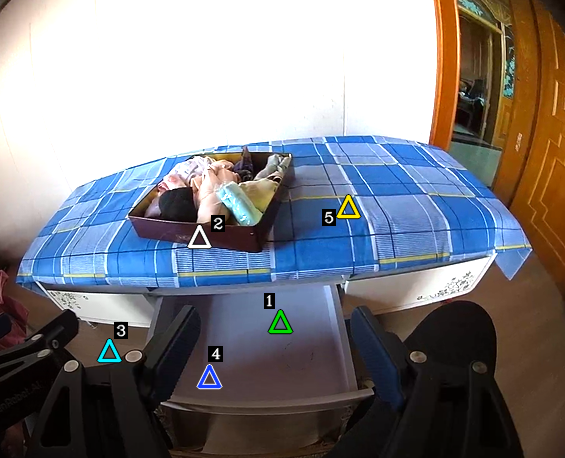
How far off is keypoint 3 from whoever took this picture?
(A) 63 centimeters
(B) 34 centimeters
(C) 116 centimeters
(A) 63 centimeters
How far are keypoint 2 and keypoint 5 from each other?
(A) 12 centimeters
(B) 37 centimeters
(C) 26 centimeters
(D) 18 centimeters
(C) 26 centimeters
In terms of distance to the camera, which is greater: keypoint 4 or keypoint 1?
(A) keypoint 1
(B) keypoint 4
(A) keypoint 1
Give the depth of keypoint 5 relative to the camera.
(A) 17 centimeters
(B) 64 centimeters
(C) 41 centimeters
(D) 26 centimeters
(C) 41 centimeters
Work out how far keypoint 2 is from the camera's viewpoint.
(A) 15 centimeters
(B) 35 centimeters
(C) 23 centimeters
(B) 35 centimeters
